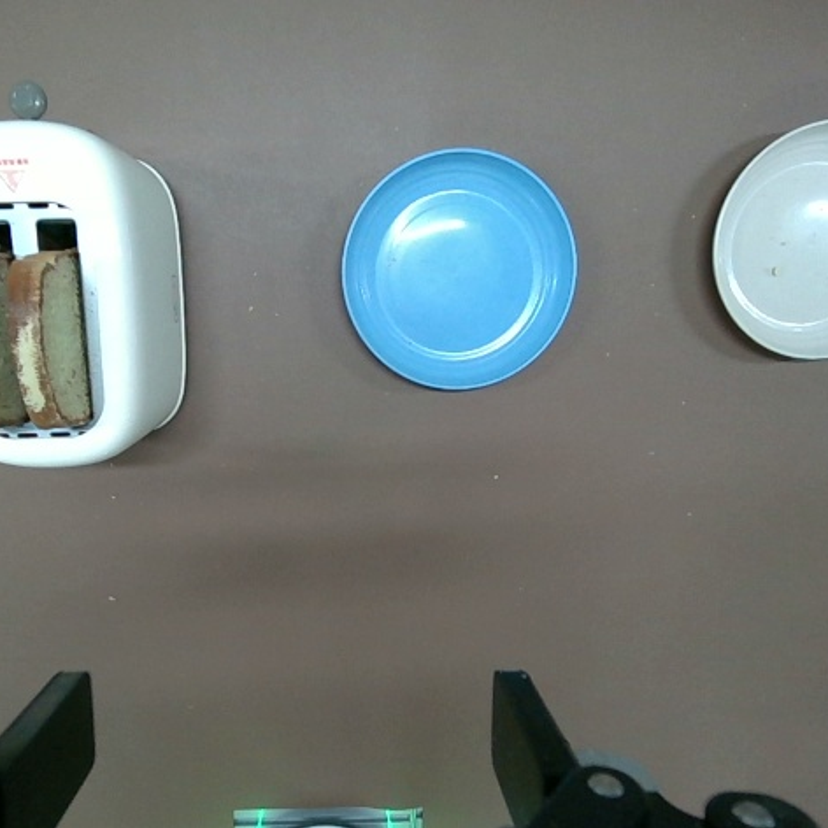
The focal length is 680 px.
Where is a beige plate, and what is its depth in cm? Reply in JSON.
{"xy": [804, 239], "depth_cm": 58.7}
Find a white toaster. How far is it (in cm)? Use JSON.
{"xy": [132, 265], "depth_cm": 44.2}
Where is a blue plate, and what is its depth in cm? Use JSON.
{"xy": [458, 269], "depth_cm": 58.4}
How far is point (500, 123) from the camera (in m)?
0.568
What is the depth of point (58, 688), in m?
0.138
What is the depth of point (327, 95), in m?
0.560
